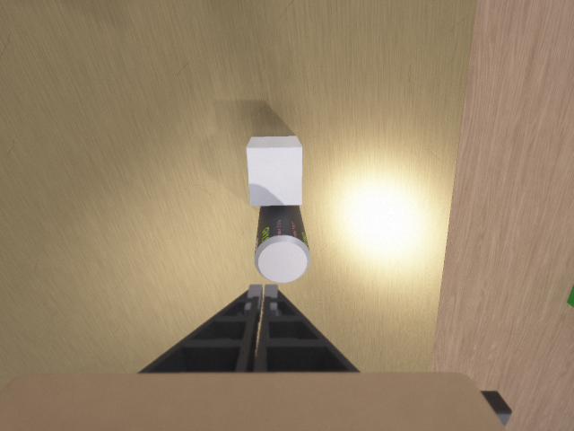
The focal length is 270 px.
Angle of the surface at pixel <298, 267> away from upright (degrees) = 90
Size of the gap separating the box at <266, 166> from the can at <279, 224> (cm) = 0.5
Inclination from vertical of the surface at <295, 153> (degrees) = 90
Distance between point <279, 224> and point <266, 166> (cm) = 6.1
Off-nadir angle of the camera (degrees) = 25
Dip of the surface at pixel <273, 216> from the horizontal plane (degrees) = 90
